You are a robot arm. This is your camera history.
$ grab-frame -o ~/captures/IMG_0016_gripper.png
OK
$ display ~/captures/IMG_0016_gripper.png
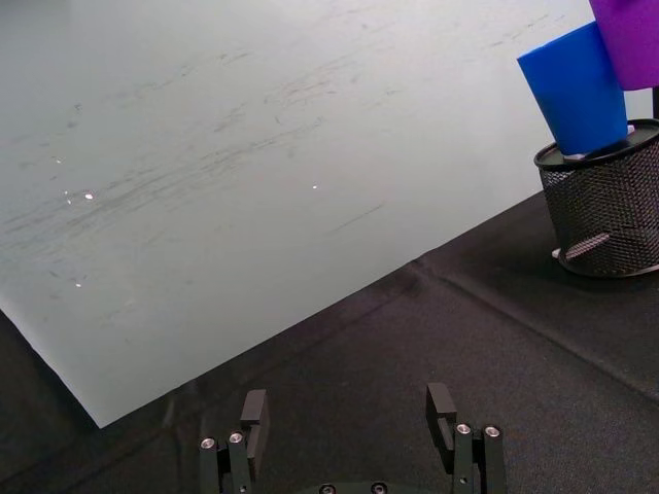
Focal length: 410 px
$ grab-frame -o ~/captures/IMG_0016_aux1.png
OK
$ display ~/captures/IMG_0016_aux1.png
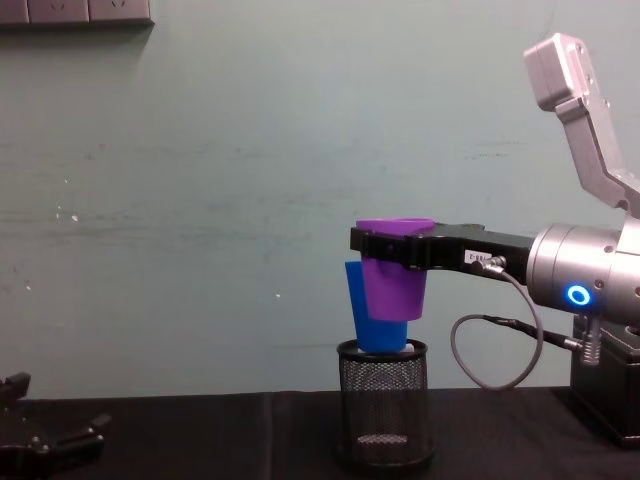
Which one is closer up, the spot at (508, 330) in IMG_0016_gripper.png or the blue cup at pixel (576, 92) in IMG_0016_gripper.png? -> The blue cup at pixel (576, 92) in IMG_0016_gripper.png
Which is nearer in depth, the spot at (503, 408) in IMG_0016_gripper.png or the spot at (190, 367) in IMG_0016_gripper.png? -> The spot at (503, 408) in IMG_0016_gripper.png
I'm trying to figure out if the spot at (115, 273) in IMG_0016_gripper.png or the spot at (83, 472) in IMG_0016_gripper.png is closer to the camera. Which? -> The spot at (83, 472) in IMG_0016_gripper.png
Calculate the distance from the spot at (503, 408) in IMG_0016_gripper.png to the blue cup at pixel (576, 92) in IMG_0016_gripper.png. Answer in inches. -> 8.4 inches
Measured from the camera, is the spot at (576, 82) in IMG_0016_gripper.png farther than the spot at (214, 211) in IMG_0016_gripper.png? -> No
